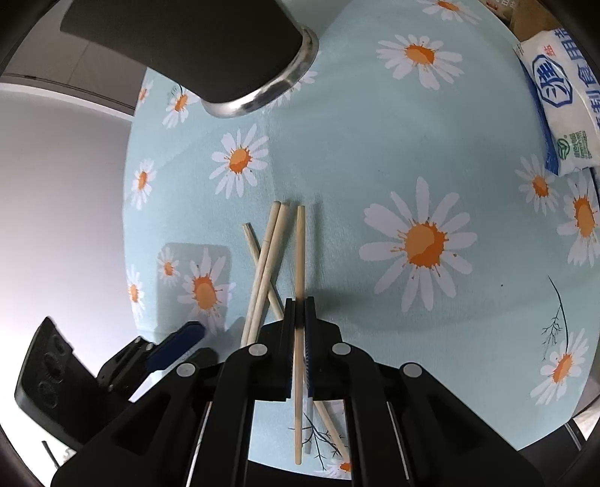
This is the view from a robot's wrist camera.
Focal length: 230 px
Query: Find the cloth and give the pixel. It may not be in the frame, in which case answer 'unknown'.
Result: column 375, row 131
